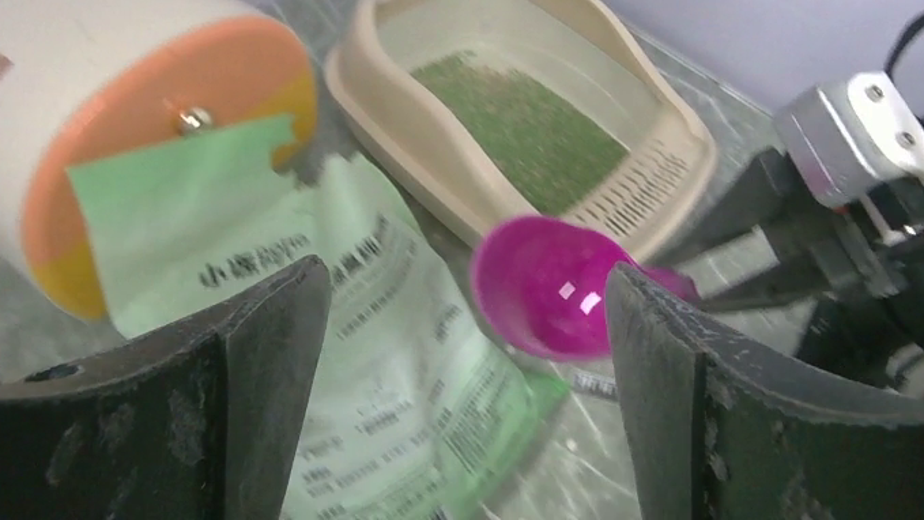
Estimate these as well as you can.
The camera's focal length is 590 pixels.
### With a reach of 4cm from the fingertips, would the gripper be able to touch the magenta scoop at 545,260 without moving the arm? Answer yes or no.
no

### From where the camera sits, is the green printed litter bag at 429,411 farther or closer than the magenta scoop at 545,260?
farther

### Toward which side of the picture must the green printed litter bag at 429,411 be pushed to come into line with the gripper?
right

